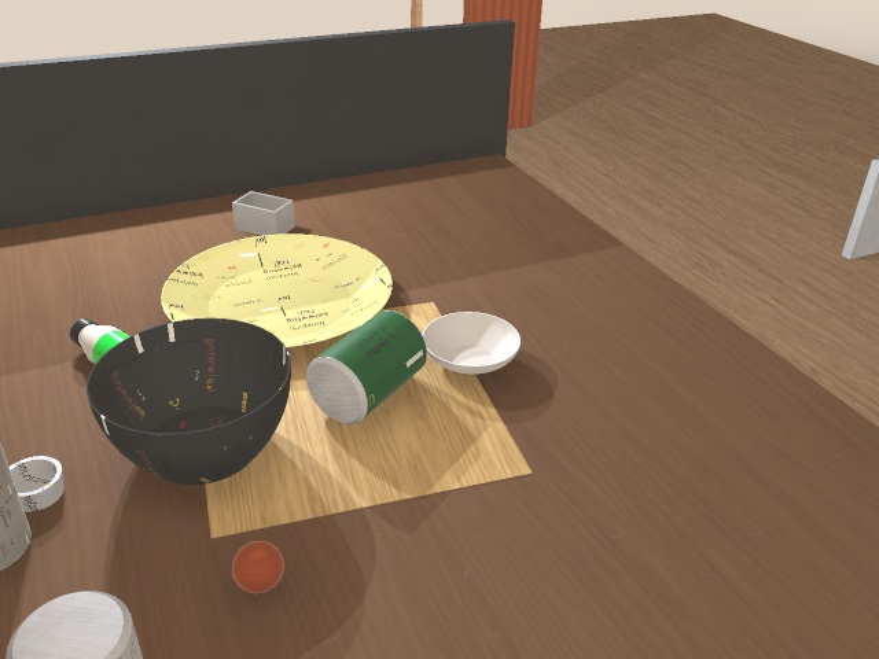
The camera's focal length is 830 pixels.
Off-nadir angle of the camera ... 57 deg
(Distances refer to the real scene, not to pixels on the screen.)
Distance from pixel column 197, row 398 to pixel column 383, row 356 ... 8 inches
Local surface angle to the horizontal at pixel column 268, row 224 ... 90 deg
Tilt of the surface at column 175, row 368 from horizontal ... 68 deg
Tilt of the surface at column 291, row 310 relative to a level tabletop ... 0 deg
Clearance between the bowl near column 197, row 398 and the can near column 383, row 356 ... 1 inch
